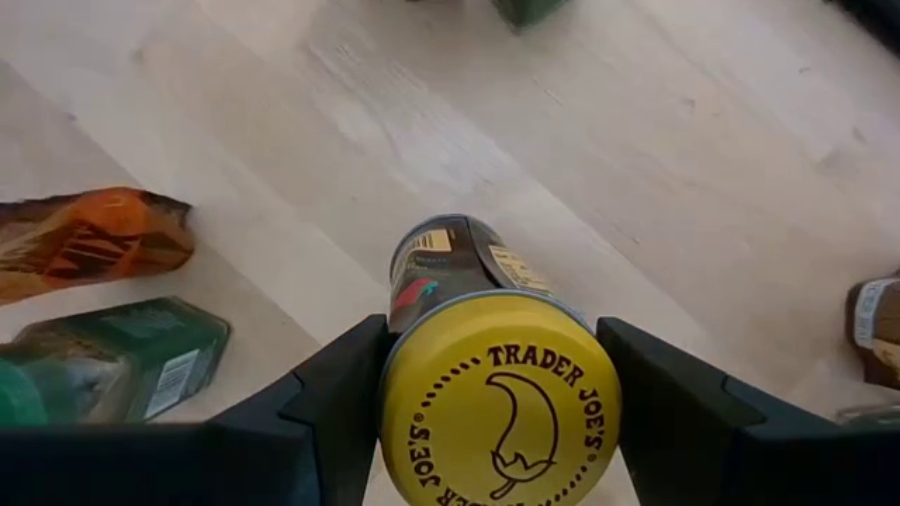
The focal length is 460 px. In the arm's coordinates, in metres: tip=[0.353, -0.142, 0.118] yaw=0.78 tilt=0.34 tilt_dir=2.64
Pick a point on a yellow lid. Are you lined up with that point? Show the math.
Yellow lid: at (499, 409)
Where the gripper would land: (495, 331)
Gap right in the picture ≈ 0.001 m
Gap up in the picture ≈ -0.008 m
Picture right, in the arm's axes = (cos(yaw), sin(yaw)) = (cos(0.78), sin(0.78)) = (0.711, 0.703)
Picture up, in the arm's axes = (-sin(yaw), cos(yaw)) = (-0.703, 0.711)
Move = gap right * picture right + gap up * picture up = 0.001 * (0.711, 0.703) + (-0.008) * (-0.703, 0.711) = (0.006, -0.005) m
New position = tip + move = (0.353, -0.142) + (0.006, -0.005) = (0.359, -0.147) m
Length of the move = sqrt(0.006^2 + (-0.005)^2) = 0.008 m
Lined up (within 0.02 m)? 0.008 < 0.02, so yes
